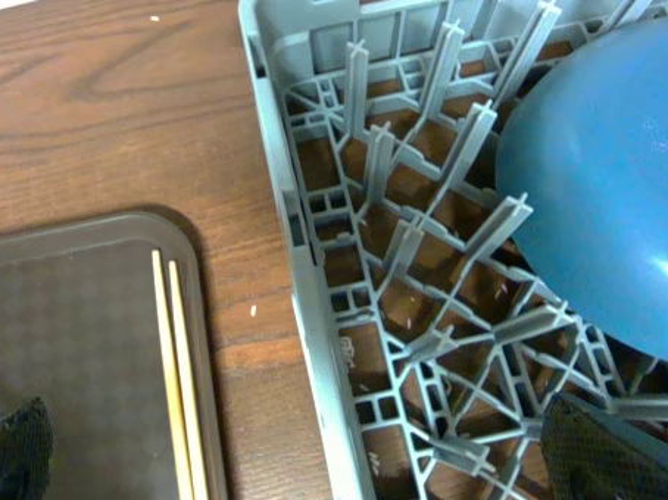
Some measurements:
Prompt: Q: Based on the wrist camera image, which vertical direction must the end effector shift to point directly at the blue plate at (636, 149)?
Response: For the jaws to point directly at the blue plate at (636, 149), the camera frame direction is up.

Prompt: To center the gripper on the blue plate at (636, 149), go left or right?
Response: In the photo, the blue plate at (636, 149) is found to the right of the gripper.

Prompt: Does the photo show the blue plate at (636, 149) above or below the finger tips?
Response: The blue plate at (636, 149) appears above the finger tips in the photo.

